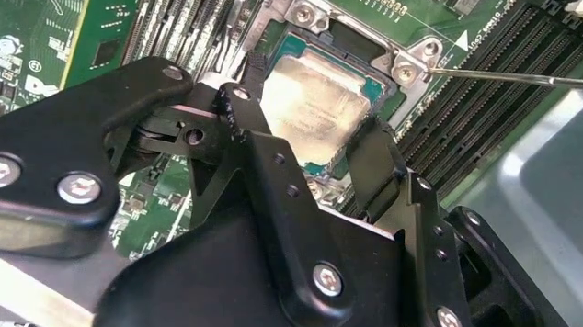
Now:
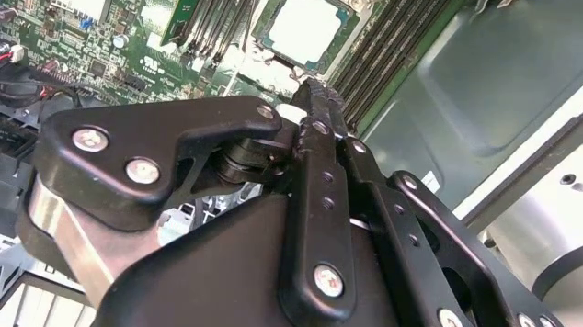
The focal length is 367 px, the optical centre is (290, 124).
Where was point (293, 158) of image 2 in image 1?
on the gripper
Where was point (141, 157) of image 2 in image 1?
on the gripper
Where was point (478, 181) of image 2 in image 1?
out of view
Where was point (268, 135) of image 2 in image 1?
on the gripper
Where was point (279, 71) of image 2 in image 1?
hidden
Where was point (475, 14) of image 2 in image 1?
out of view
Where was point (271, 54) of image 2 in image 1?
hidden
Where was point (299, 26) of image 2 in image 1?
[300, 112]
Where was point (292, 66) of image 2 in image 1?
hidden
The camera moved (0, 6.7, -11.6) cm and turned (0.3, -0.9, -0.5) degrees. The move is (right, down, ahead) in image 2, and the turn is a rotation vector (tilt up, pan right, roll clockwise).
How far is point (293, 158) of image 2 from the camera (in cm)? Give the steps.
In image 1: it moves with the camera, so can't triangulate
Depth ≈ 10.4 cm
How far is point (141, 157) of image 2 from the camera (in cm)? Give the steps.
In image 1: it moves with the camera, so can't triangulate
Depth ≈ 7.2 cm
